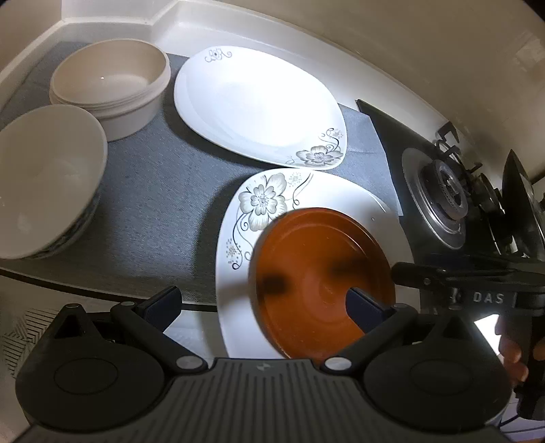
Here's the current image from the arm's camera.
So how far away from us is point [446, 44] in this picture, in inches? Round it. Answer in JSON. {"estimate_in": 13}
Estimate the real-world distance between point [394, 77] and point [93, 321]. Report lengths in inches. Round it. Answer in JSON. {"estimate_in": 24}
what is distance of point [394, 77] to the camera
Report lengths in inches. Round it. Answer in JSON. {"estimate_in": 17}
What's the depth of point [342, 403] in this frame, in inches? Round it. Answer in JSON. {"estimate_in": 2}
